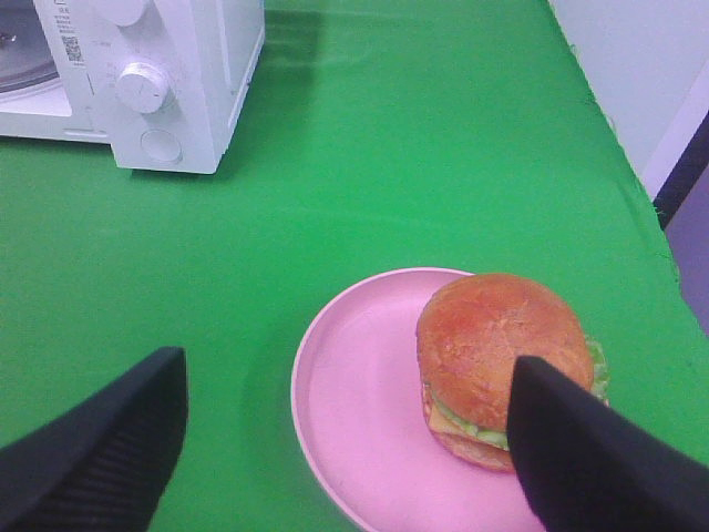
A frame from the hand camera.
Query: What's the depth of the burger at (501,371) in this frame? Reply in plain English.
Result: Close to 30.4 centimeters.
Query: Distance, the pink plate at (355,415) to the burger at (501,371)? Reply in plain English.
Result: The distance is about 11.4 centimeters.
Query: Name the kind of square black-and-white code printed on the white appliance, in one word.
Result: QR
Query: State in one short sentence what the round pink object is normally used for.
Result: It is used for serving and holding food.
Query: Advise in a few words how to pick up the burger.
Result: Grip the sides gently without squashing it.
